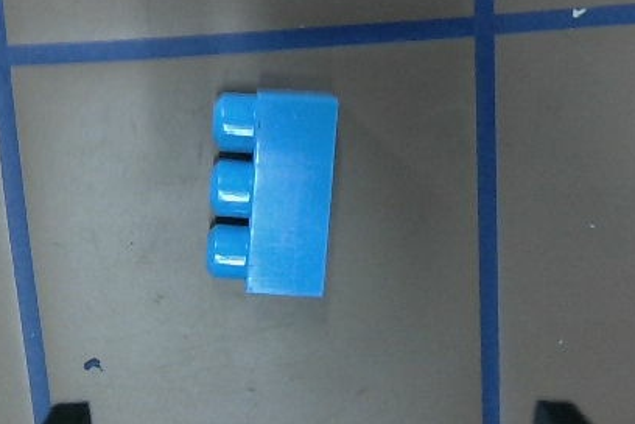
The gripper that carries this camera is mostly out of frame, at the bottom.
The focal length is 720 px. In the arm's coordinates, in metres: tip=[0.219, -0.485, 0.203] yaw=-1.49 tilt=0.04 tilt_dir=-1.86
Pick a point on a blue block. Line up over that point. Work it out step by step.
Blue block: pixel (276, 184)
Spot straight below the gripper: (276, 229)
Offset right in the picture ~ 0.000 m
Offset up in the picture ~ 0.021 m
Picture right, in the arm's axes = (cos(yaw), sin(yaw)) = (cos(-1.49), sin(-1.49)) = (0.081, -0.997)
Picture up, in the arm's axes = (-sin(yaw), cos(yaw)) = (0.997, 0.081)
Move = offset right * picture right + offset up * picture up = 0.000 * (0.081, -0.997) + 0.021 * (0.997, 0.081) = (0.021, 0.002) m
New position = tip + move = (0.219, -0.485) + (0.021, 0.002) = (0.240, -0.483) m
Length of the move = sqrt(0.021**2 + 0.002**2) = 0.021 m
Lined up to begin with (within 0.02 m)? 0.021 >= 0.02, so no
